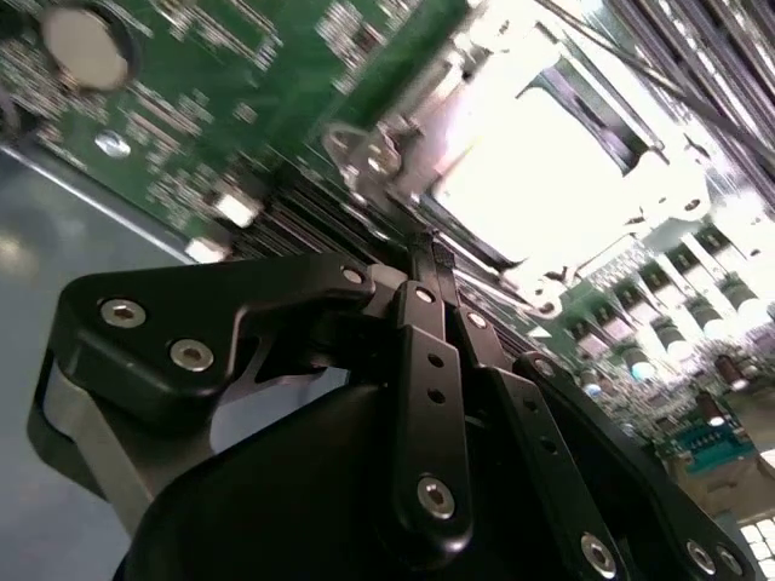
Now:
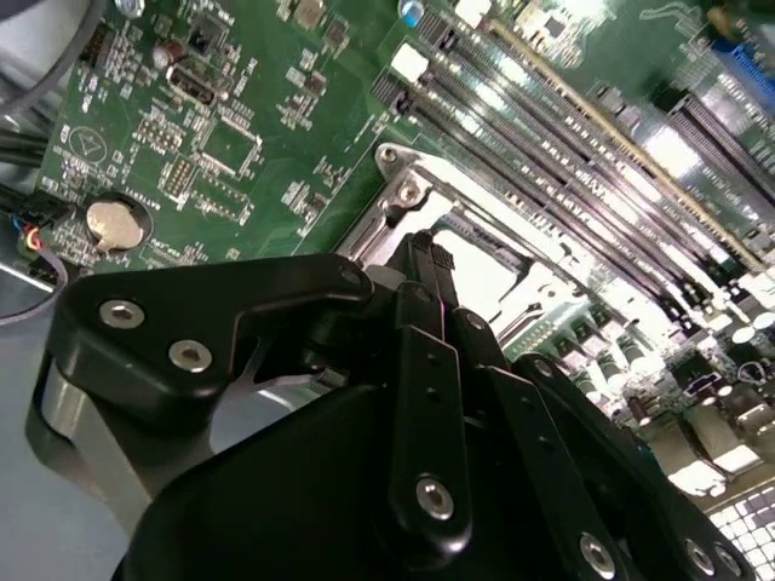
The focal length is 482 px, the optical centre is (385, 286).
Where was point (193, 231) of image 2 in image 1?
[193, 74]
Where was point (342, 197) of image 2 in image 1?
[403, 34]
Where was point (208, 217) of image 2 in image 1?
[218, 53]
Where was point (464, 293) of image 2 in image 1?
[549, 190]
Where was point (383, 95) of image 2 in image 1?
out of view
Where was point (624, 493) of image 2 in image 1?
on the gripper
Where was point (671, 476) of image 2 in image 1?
[768, 453]
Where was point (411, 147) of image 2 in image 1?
out of view
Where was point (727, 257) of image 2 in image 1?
out of view
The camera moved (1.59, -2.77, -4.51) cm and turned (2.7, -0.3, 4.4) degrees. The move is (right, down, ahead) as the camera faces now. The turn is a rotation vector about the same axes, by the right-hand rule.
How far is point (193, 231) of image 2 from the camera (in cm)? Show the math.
Same point in image 1: (193, 74)
Lens distortion: small
Corrected for the turn = (193, 74) rotated by (-2.7, 0.3, -4.4) degrees = (185, 116)
Parallax in y = 116 - 231 = -115 px
Pixels from centre = 116 - 286 = -170 px
Depth = (focal length * move down - pixels from centre * move ahead) / parallax = (482 * (-2.77) - (-170) * (-4.51)) / (-115) = (-1335.14 - 766.7) / (-115) = -2101.84 / (-115) = 18.3 cm
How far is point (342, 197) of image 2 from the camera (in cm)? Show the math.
Same point in image 1: (403, 34)
Lens distortion: small
Corrected for the turn = (403, 34) rotated by (-2.7, 0.3, -4.4) degrees = (387, 61)
Parallax in y = 61 - 197 = -136 px
Pixels from centre = 61 - 286 = -225 px
Depth = (focal length * move down - pixels from centre * move ahead) / parallax = (482 * (-2.77) - (-225) * (-4.51)) / (-136) = (-1335.14 - 1014.75) / (-136) = -2349.89 / (-136) = 17.3 cm
